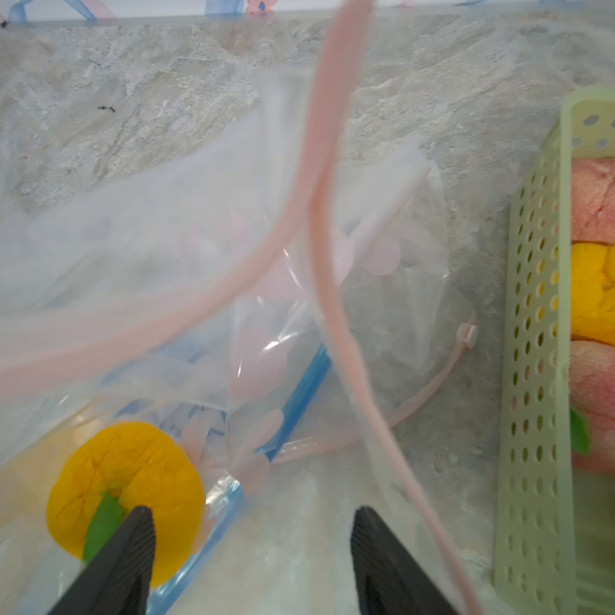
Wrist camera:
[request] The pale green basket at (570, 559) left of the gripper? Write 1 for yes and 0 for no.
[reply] 0
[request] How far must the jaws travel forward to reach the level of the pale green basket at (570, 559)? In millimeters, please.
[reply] About 35 millimeters.
